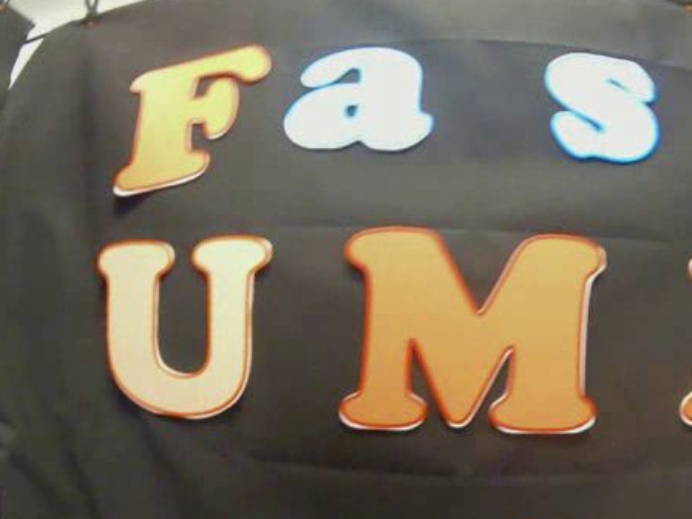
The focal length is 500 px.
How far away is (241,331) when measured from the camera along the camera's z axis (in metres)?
0.75

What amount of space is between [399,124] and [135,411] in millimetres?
705

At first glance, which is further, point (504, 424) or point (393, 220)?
point (393, 220)

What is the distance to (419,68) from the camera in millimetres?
805

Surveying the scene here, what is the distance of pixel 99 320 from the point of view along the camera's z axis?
812 mm

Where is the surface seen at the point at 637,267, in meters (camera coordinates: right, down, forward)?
(0.436, 0.000, 0.661)

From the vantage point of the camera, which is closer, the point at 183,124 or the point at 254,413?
the point at 254,413

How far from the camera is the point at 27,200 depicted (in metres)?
0.89

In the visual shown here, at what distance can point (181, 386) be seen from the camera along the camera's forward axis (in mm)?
750

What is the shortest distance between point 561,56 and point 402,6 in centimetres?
31.6

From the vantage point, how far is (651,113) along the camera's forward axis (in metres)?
0.71

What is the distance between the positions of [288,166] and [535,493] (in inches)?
27.78

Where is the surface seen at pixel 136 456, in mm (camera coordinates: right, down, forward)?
(-378, 377, 753)

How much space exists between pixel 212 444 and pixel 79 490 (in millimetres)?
354

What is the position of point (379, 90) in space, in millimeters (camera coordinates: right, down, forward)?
(50, -336, 808)

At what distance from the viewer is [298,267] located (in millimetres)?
750

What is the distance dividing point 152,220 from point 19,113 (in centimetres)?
55.7

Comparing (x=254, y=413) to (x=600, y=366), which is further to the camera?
(x=254, y=413)

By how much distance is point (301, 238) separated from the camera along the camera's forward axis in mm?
761

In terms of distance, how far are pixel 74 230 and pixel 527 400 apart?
86.8 centimetres

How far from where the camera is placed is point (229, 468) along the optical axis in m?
0.72
